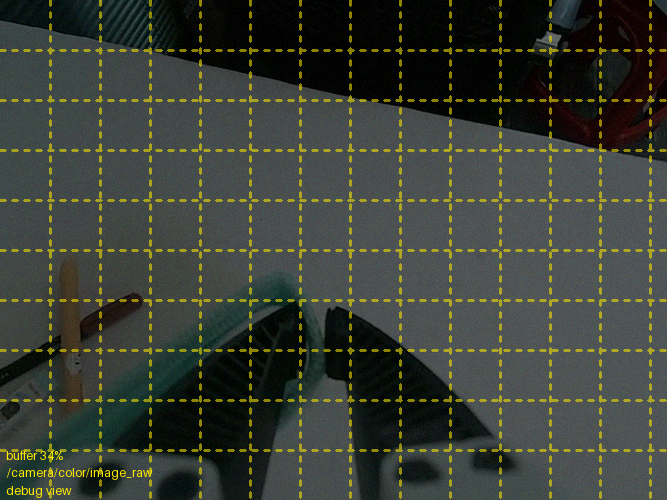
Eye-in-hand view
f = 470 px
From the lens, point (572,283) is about 343 mm away.
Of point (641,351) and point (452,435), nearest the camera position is point (452,435).
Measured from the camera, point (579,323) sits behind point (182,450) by 249 mm.
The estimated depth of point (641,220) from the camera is 358 mm.
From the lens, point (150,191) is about 378 mm away.
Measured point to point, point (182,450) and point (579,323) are 322 mm apart.
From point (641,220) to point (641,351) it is 99 mm.
